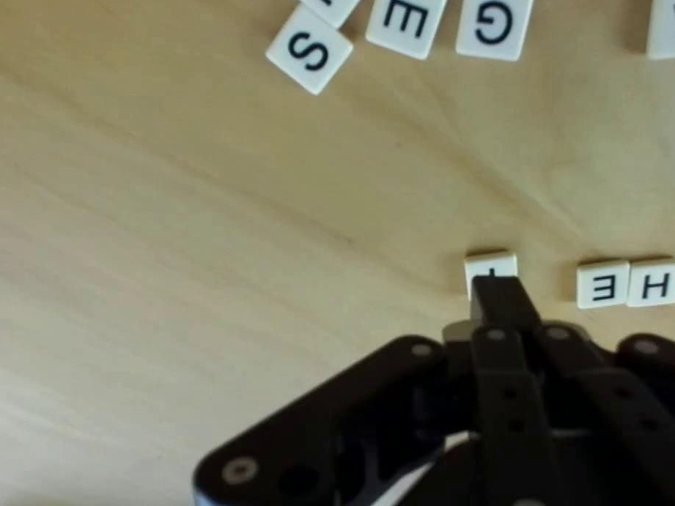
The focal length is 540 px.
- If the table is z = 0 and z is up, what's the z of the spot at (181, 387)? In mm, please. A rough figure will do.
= 0
